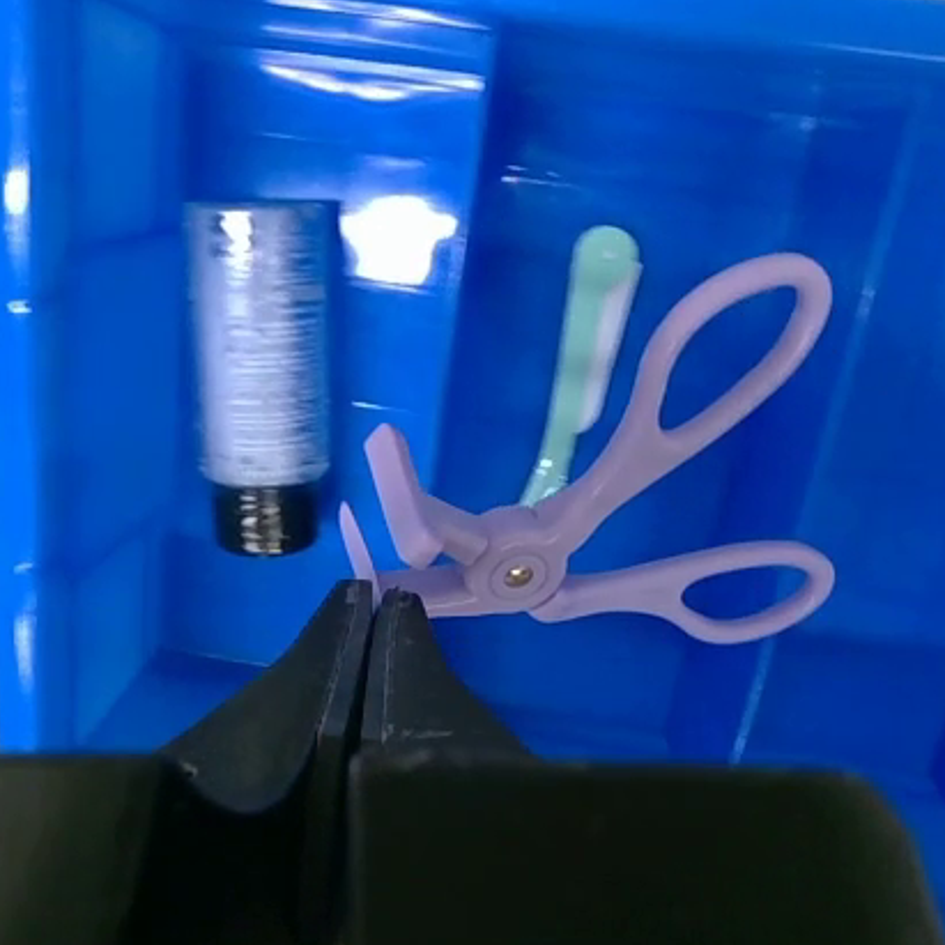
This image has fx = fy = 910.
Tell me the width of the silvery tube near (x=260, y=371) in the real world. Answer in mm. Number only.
34

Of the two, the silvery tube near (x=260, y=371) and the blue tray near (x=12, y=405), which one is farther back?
silvery tube

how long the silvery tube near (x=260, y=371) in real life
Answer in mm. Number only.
89

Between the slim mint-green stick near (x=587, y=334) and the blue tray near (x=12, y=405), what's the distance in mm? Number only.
143

